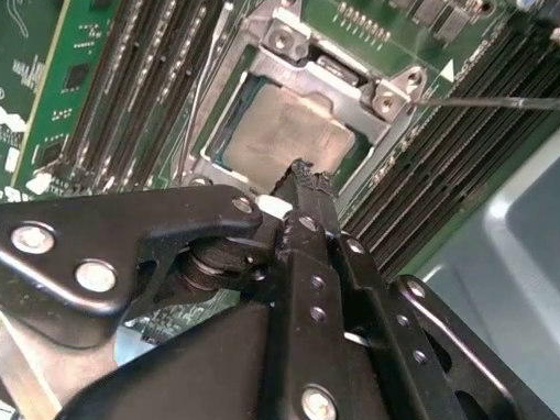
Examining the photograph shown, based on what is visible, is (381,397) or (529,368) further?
(529,368)

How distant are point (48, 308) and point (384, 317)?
6.3 cm

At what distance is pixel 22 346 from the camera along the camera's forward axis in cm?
6.2

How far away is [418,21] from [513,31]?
0.03 metres

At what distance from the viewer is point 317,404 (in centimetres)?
6.2

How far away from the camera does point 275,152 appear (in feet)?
0.58

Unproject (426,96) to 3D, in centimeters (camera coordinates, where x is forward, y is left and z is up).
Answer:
(17.1, -5.7, 4.4)

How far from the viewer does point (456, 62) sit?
0.16 metres

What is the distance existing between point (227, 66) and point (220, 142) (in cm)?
3.0

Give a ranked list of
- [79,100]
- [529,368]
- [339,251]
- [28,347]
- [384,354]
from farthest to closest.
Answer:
[79,100] > [529,368] > [339,251] > [384,354] > [28,347]

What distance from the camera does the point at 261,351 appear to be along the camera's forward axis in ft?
0.24

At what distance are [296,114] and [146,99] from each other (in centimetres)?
5.9

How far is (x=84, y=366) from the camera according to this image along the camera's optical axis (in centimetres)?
6.4

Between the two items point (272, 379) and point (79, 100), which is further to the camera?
point (79, 100)

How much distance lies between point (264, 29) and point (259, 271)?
9.1 cm

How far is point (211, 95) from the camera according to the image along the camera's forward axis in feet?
0.56

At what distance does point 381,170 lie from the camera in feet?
0.62

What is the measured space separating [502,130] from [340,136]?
0.218 ft

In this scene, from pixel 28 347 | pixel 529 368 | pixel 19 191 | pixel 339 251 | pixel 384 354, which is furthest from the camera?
pixel 19 191

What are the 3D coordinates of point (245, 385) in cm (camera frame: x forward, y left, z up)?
(6.7, 0.5, -2.7)

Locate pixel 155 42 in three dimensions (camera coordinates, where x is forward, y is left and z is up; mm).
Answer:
(158, 45, 61)

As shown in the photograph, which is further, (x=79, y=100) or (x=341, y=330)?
(x=79, y=100)

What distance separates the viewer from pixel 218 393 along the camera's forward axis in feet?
0.21
